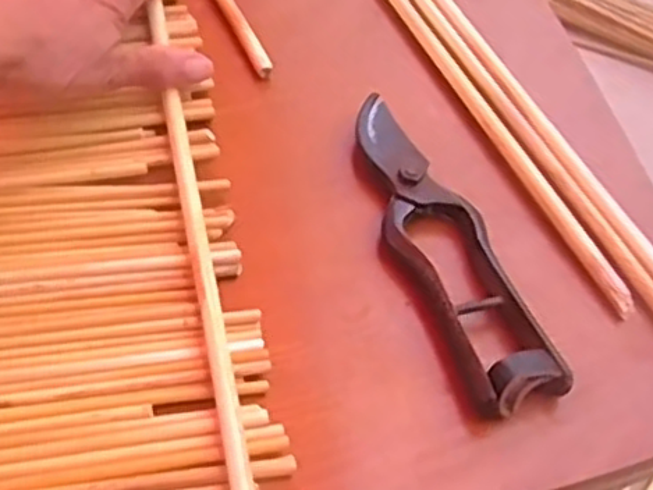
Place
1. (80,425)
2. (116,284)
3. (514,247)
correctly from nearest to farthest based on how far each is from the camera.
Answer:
1. (80,425)
2. (116,284)
3. (514,247)

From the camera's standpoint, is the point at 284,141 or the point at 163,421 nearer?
the point at 163,421

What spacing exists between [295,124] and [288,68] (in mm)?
46

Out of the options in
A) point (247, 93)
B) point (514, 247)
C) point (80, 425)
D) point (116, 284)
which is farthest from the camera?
point (247, 93)

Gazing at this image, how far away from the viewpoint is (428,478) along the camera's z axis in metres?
0.348

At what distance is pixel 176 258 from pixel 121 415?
0.084m

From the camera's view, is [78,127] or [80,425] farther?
[78,127]

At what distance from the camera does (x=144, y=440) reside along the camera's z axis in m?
0.340

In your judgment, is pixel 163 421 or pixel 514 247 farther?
pixel 514 247

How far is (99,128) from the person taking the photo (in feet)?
1.457

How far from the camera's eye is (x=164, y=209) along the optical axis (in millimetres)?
416

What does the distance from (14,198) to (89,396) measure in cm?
12.1

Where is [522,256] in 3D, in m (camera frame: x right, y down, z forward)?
(0.100, 0.006, 0.425)

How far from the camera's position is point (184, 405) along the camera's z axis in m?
0.351

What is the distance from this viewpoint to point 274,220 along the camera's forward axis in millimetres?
428

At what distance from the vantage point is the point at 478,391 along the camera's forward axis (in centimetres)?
35.8

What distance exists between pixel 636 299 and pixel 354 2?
26.1 cm

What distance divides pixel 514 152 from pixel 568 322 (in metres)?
0.107

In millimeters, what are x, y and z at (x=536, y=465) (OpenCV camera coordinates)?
(89, 94, 353)

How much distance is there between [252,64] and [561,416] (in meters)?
0.265

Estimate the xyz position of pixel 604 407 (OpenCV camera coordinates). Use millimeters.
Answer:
(124, 72, 372)

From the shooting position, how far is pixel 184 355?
363 mm

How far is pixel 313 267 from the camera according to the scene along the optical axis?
41.5cm
